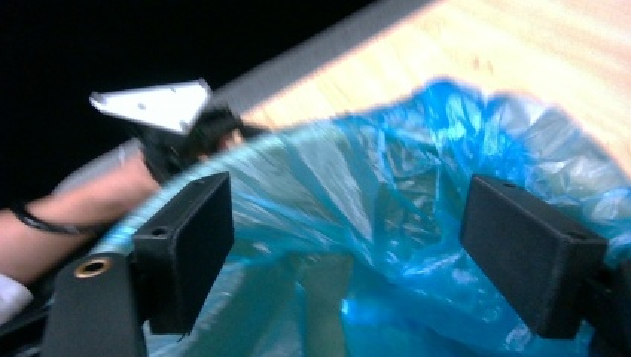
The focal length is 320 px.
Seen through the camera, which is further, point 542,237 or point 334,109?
point 334,109

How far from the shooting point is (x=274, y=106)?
46.1 cm

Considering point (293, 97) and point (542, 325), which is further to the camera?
point (293, 97)

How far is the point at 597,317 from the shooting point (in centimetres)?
6.4

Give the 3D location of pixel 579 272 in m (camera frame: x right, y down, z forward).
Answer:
(0.054, 0.019, 0.065)

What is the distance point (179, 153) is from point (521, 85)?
362 mm

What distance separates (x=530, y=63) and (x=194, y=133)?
37.2 centimetres

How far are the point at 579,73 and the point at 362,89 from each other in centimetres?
22.8

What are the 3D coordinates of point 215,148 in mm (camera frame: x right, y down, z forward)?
(-110, -33, 356)

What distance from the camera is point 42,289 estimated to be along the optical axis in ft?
1.313

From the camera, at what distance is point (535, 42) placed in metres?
0.367

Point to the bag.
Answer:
(417, 171)

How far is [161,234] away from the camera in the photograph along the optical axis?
2.69 inches

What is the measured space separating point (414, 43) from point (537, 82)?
160 mm

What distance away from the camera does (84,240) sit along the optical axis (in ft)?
1.339

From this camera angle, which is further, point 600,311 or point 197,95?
point 197,95

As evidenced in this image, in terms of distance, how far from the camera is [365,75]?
1.417ft

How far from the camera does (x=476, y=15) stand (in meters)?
0.420
